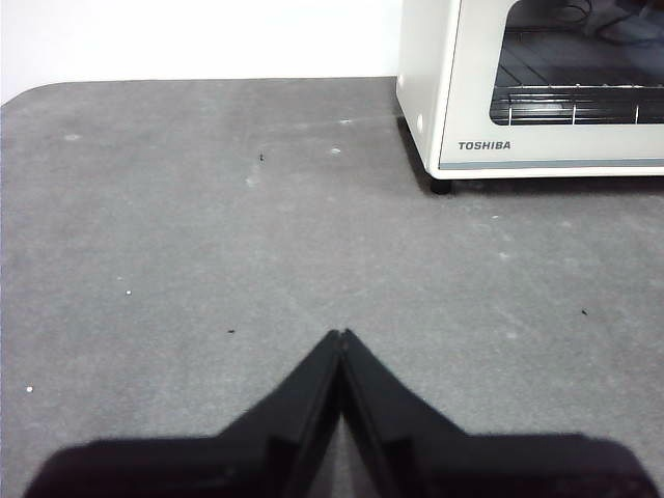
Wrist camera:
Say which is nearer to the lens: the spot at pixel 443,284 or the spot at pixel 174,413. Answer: spot at pixel 174,413
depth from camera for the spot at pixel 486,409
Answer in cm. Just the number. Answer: 23.8
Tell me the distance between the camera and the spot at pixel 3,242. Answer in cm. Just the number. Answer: 35.7
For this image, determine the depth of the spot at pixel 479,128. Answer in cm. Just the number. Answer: 36.4
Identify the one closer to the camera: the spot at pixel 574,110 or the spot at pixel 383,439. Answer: spot at pixel 383,439
